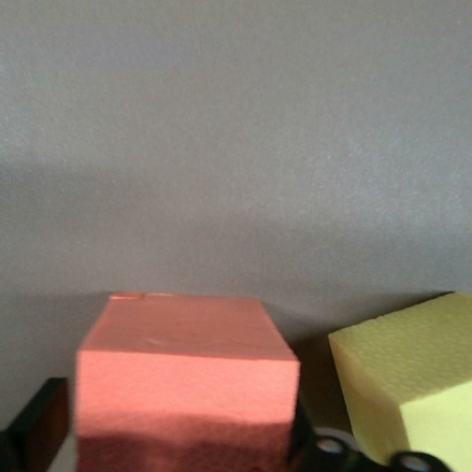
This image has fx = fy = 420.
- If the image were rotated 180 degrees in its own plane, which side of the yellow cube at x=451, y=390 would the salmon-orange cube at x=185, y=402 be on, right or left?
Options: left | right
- right
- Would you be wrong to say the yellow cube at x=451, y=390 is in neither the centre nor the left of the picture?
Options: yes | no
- no
